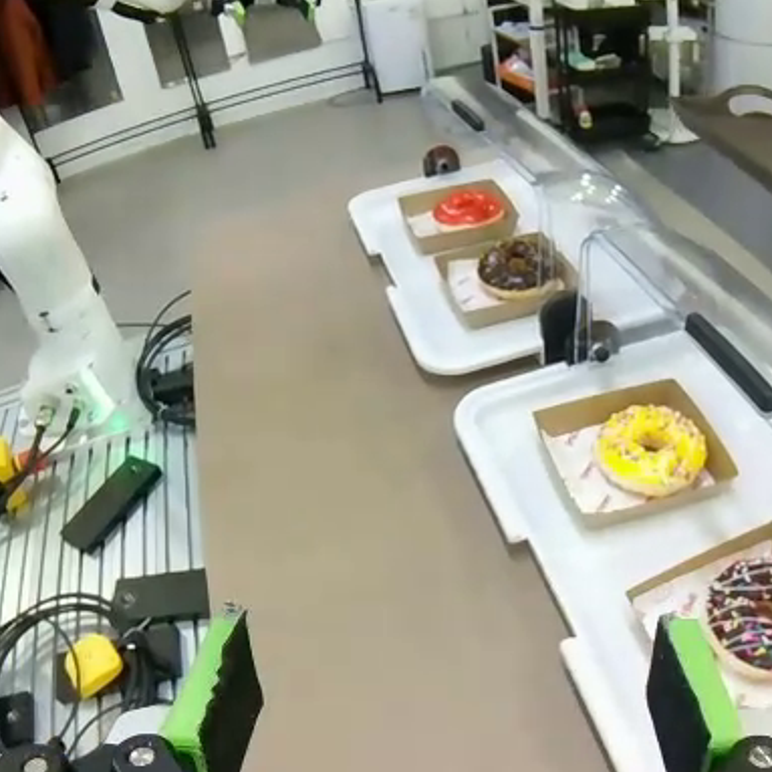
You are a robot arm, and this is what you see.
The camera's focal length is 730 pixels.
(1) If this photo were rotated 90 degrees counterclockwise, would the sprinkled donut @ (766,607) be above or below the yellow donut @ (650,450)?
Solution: above
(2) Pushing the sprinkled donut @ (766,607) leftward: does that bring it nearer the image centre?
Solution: yes
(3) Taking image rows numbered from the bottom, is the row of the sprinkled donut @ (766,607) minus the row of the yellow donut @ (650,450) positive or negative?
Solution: negative
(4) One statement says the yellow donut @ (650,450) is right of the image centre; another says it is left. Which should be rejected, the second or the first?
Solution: the second
